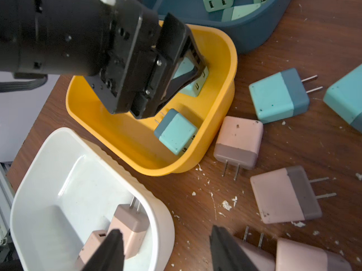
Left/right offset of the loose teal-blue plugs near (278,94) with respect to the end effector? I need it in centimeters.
12.0 centimeters right
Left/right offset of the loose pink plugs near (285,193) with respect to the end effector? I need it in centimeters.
10.9 centimeters right
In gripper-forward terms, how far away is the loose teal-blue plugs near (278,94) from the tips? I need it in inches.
5.0 inches
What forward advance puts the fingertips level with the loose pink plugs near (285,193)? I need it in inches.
2.5 inches
